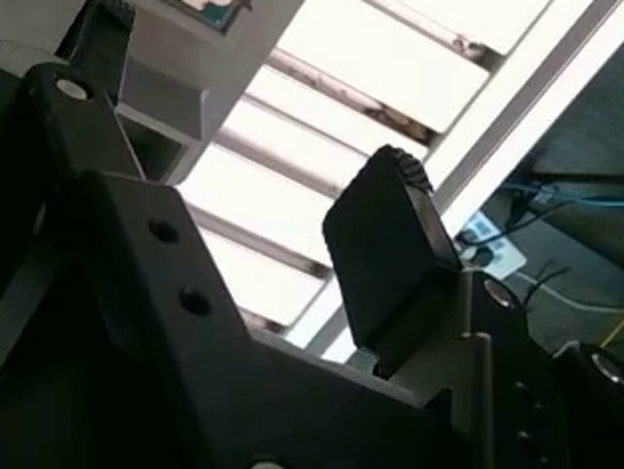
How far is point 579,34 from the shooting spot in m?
0.31

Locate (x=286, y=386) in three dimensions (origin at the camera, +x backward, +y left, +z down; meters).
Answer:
(-0.080, 0.003, 0.015)

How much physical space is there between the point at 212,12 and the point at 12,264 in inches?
7.40

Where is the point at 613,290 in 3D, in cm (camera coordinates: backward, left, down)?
(-149.1, -52.2, 9.3)

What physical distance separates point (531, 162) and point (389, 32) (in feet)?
3.65

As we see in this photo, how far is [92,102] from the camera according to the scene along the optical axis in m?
0.11

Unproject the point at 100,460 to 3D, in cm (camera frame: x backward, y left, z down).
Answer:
(-7.2, 1.9, 2.0)

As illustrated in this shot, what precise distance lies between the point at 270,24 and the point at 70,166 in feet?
0.67

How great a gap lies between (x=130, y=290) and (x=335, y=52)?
239mm

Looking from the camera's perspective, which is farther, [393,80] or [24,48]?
[393,80]

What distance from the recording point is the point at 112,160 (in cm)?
10.1

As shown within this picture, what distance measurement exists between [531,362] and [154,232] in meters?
0.05

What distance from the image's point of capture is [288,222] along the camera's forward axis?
0.35m

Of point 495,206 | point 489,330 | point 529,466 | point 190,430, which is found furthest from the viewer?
point 495,206

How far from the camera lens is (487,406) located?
9.6 cm

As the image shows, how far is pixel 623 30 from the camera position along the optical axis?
0.32 m

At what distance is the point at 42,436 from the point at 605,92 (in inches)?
53.12

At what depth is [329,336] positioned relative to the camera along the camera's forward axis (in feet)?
1.30

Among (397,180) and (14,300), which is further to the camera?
(397,180)

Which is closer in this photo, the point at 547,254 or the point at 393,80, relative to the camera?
the point at 393,80

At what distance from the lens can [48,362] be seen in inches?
3.10

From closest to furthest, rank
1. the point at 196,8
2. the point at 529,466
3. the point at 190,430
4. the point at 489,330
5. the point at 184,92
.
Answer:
the point at 190,430
the point at 529,466
the point at 489,330
the point at 196,8
the point at 184,92

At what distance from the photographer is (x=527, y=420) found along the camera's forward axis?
0.10 m
